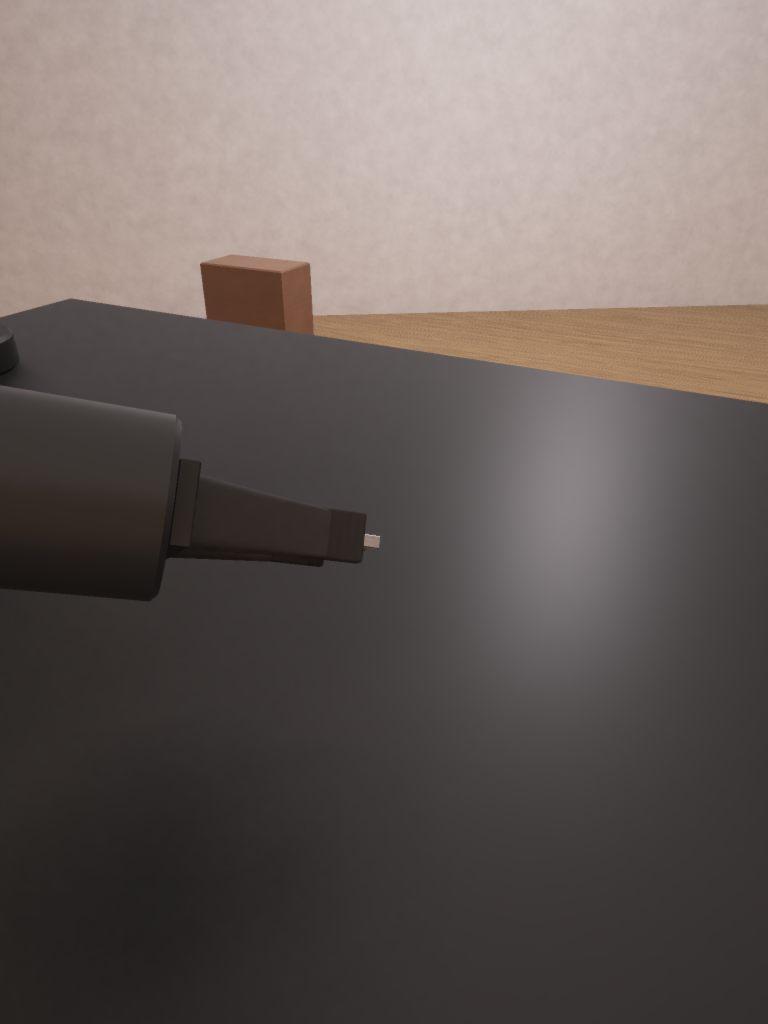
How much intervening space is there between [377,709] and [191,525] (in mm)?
163

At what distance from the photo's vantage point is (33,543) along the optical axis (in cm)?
18.2

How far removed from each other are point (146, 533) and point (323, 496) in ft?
1.030

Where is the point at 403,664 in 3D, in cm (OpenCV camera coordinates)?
(0.9, 7.4, 35.3)

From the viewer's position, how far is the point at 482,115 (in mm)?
3096

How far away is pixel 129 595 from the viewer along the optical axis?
0.202 metres

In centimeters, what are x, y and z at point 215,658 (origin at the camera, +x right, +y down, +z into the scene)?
(-8.3, 7.2, 35.7)

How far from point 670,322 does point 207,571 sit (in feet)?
10.980

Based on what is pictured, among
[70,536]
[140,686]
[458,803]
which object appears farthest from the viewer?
[140,686]

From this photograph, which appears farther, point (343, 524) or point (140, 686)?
point (140, 686)

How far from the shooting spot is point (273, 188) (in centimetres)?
317.0

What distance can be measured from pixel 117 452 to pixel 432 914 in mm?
182

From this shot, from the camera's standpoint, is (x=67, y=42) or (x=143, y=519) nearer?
(x=143, y=519)

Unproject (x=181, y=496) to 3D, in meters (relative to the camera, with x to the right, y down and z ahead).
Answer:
(-0.055, -0.004, 0.197)

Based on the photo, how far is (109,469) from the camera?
18.7 cm

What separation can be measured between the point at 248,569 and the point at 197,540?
0.218 meters

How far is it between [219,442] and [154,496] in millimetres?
402

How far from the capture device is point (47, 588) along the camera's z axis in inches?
7.68

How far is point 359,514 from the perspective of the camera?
25.0cm

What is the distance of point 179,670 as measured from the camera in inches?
13.77

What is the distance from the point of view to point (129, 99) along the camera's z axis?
2.965 m

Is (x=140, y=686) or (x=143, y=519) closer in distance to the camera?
(x=143, y=519)

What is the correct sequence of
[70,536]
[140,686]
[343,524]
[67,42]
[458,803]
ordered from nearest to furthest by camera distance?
1. [70,536]
2. [343,524]
3. [458,803]
4. [140,686]
5. [67,42]
